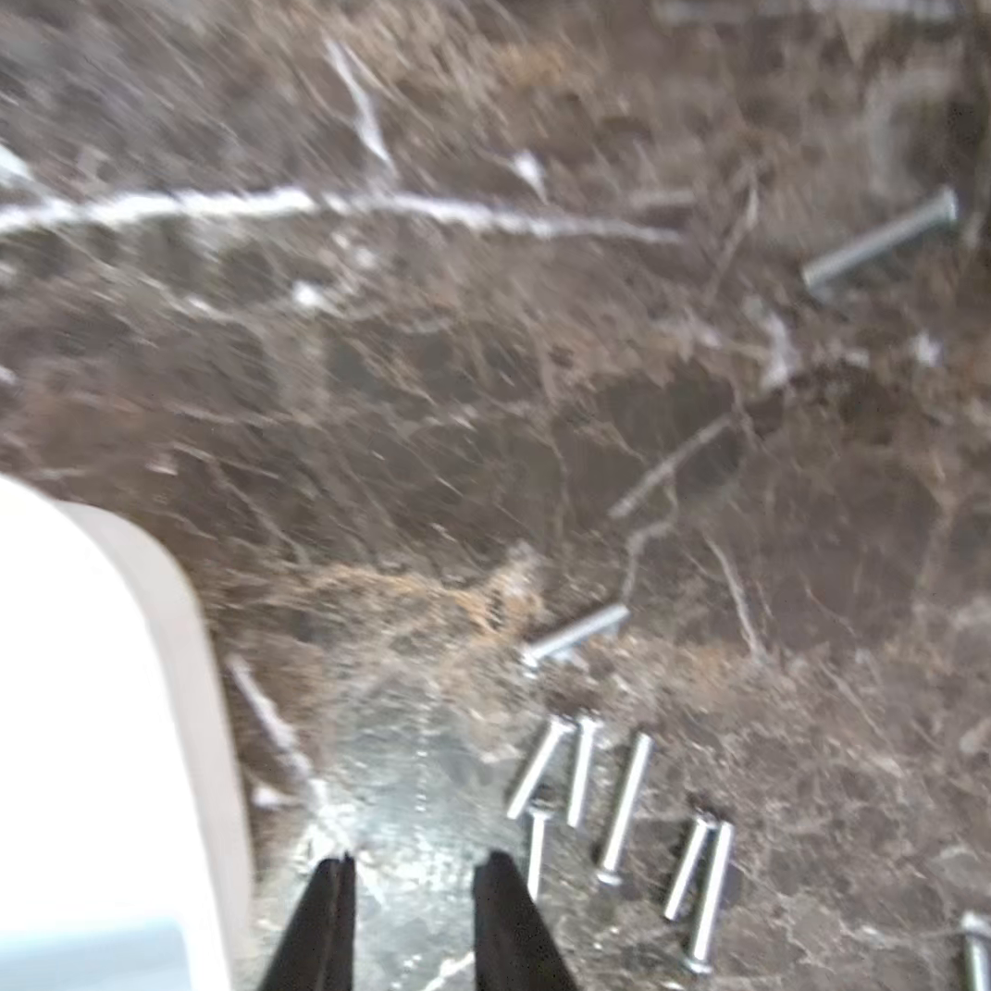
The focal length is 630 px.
How far ahead of your fingertips is the screw near (642,743), counting only the way the gripper faces (cm)?
Answer:
7.9 cm in the pointing direction.
If I wanted my jaws lined up with the screw near (642,743), how far would I slide sideways (cm)?
Answer:
7.0 cm right to line up with the screw near (642,743).
